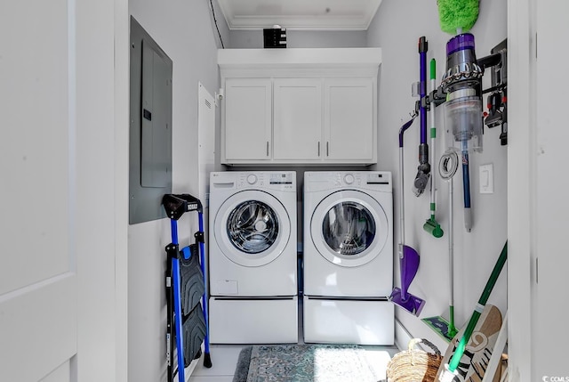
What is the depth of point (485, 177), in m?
1.160
